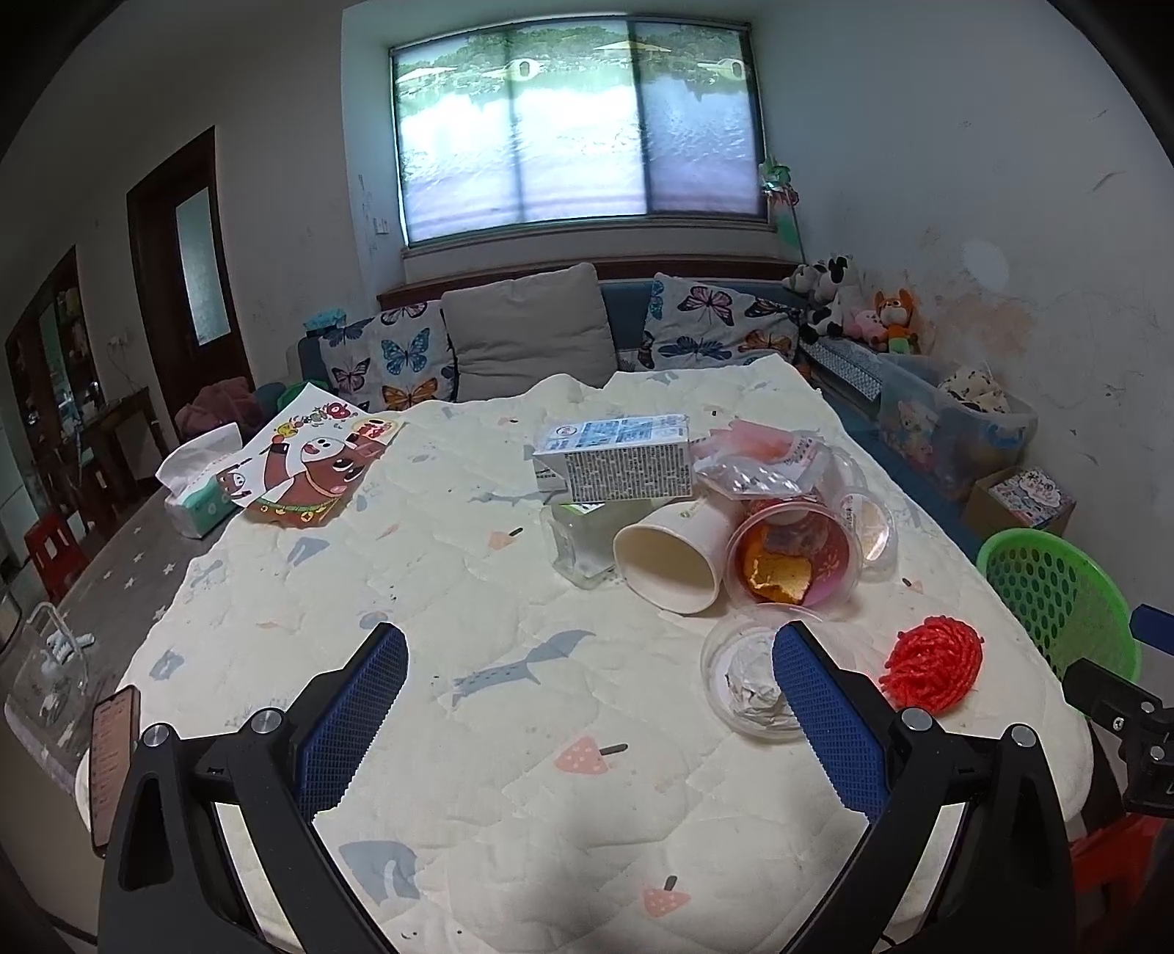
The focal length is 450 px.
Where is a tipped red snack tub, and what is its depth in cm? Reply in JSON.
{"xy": [794, 555], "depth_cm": 29.2}
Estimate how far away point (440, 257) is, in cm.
209.8
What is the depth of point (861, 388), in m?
1.201
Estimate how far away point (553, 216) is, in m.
2.093
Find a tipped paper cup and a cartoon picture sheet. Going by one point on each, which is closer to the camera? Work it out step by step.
Tipped paper cup: pixel (666, 555), depth ≈ 29.0 cm
Cartoon picture sheet: pixel (315, 460), depth ≈ 50.2 cm
Compare the depths: 29.0 < 50.2
Closer to the camera: tipped paper cup
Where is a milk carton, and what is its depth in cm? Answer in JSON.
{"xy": [617, 460], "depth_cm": 29.3}
